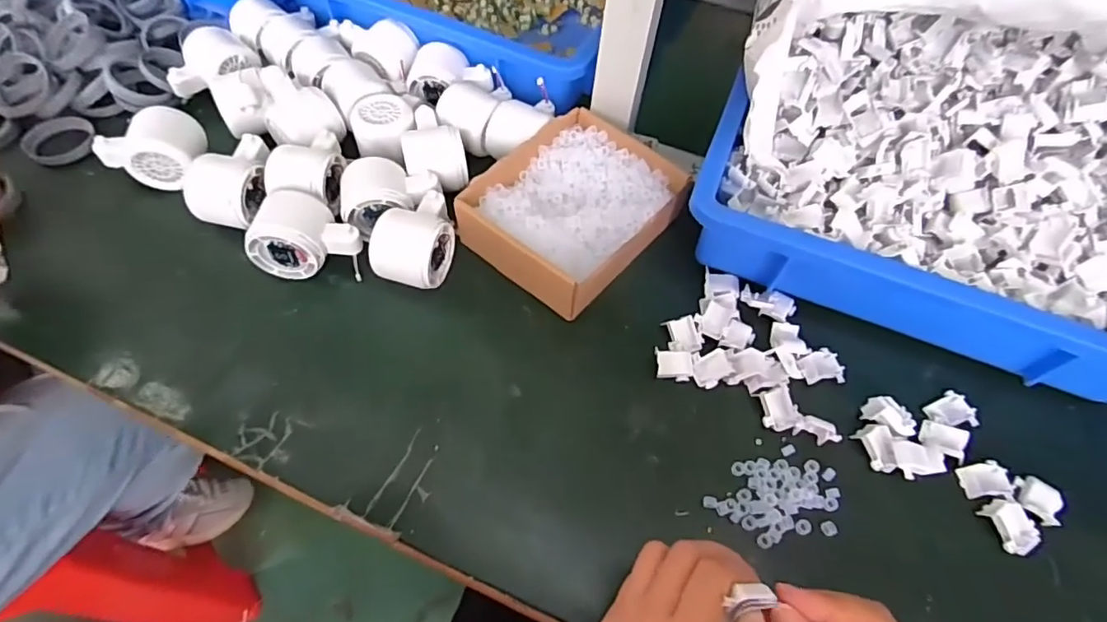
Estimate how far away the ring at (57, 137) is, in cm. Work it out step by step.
Edges: (21, 150), (95, 132)
Real size ≈ 7.2 cm
Size in pixels = √((95 − 21)² + (150 − 132)²) = 76 px
Focal length ≈ 560 px
Distance from the camera = focal length × real size / size in pixels = 560 × 7.2 / 76 = 53.1 cm
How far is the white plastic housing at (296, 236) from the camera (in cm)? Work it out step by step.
Edges: (244, 242), (362, 241)
Real size ≈ 9.9 cm
Size in pixels = √((362 − 244)² + (242 − 241)²) = 118 px
Distance from the camera = focal length × real size / size in pixels = 560 × 9.9 / 118 = 47.0 cm
